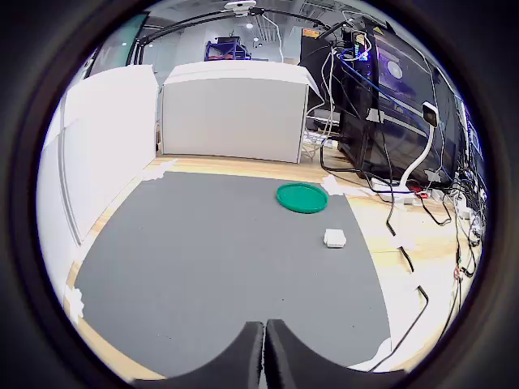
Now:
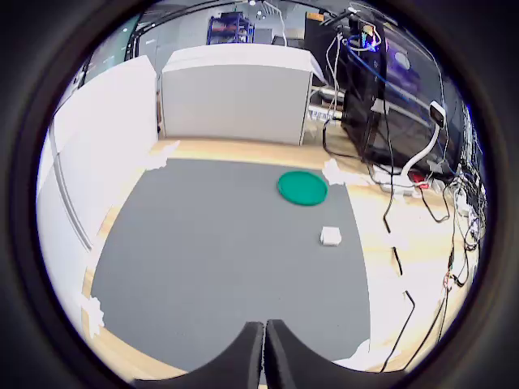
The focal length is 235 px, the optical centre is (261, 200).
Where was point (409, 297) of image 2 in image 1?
[421, 292]
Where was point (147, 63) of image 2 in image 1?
[149, 72]
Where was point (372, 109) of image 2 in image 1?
[367, 118]
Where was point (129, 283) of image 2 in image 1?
[115, 279]
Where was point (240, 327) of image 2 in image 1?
[240, 327]
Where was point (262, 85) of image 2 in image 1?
[260, 101]
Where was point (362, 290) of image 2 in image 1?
[373, 288]
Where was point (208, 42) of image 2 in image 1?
hidden
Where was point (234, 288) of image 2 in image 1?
[232, 288]
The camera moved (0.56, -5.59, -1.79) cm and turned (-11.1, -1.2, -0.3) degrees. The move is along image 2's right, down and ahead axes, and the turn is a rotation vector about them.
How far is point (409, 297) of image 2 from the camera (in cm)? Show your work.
Same point in image 1: (421, 292)
Lens distortion: too large to triangulate
Estimated depth ≈ 22.6 cm
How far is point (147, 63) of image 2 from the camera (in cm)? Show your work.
Same point in image 1: (149, 72)
Lens distortion: too large to triangulate
Estimated depth ≈ 33.4 cm
